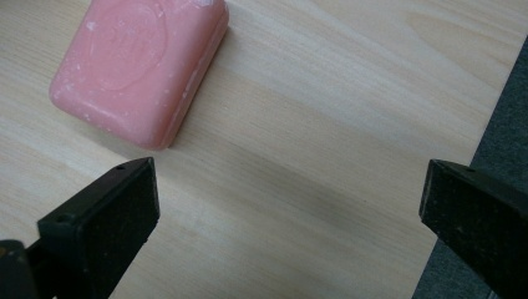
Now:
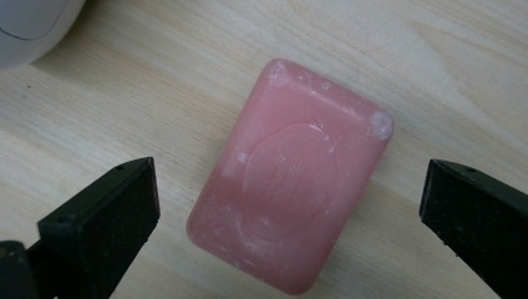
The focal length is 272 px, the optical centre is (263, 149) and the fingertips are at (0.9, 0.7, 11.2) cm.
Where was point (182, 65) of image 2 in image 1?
out of view
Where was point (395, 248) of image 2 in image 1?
[254, 129]
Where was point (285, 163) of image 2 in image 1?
[124, 27]
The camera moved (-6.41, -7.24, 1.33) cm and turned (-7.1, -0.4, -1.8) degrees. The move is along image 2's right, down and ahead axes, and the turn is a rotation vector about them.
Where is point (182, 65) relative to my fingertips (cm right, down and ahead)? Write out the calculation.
In image 1: out of view, so can't triangulate
Depth by eye ≈ 12.2 cm
Right of the camera = (x - centre x) * depth / focal length = (182 - 263) * 12.2 / 272 = -3.6 cm
Down from the camera = (y - centre y) * depth / focal length = (65 - 149) * 12.2 / 272 = -3.8 cm
From the fingertips = (right, down, depth) - fingertips = (-3.6, -3.8, 12.2) - (0.9, 0.7, 11.2) = (-4.5, -4.5, 1.0) cm
Between the fingers? no
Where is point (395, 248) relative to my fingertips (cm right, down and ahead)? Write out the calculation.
In image 1: (254, 129)
Lens distortion: small
With the camera's turn undone = (254, 129) rotated by (7.1, 0.4, 1.8) degrees = (257, 94)
Disparity in y = 94 - 248 = -154 px
Pixels from centre = 94 - 149 = -55 px
Depth = (focal length * move down - pixels from centre * move ahead) / disparity = (272 * (-7.24) - (-55) * 1.33) / (-154) = (-1969.28 - (-73.15)) / (-154) = -1896.13 / (-154) = 12.3 cm
Right of the camera = (x - centre x) * depth / focal length = (395 - 263) * 12.3 / 272 = 6.0 cm
Down from the camera = (y - centre y) * depth / focal length = (248 - 149) * 12.3 / 272 = 4.5 cm
From the fingertips = (right, down, depth) - fingertips = (6.0, 4.5, 12.3) - (0.9, 0.7, 11.2) = (5.1, 3.8, 1.1) cm
Between the fingers? no
